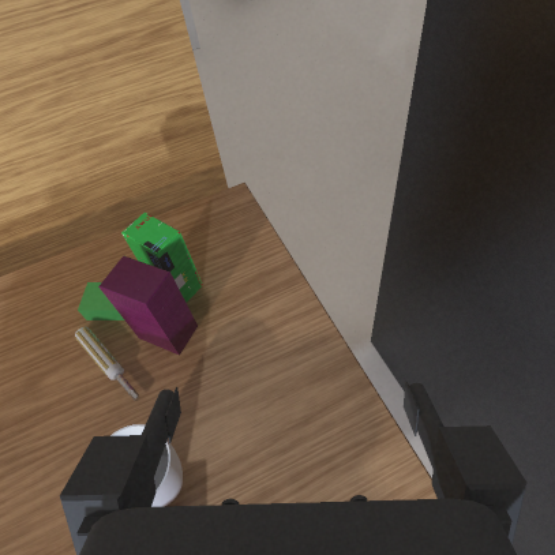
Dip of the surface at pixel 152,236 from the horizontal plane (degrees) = 0
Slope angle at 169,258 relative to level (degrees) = 90
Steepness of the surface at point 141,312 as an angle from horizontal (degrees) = 90
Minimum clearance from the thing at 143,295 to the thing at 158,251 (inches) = 0.7
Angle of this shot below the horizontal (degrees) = 55
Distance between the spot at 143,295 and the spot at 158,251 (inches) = 2.2
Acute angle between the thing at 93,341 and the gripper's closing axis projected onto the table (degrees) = 46
